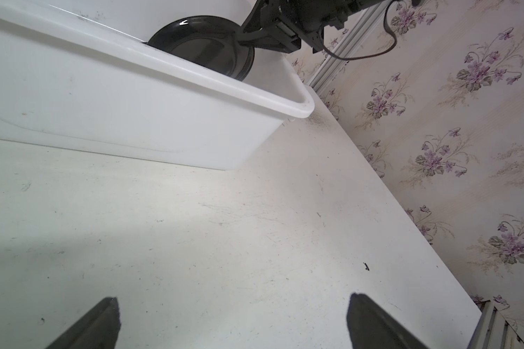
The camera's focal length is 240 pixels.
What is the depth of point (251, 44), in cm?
32.0
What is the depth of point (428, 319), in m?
0.403
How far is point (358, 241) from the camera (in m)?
0.431
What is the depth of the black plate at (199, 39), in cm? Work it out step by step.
Real span ~ 12.9 cm
Opposite edges: (168, 24), (254, 57)
Apparent span = sqrt((254 - 168)**2 + (57 - 24)**2) = 92 px
Distance = focal length * real span / apparent span = 240 * 12.9 / 92 = 33.7 cm
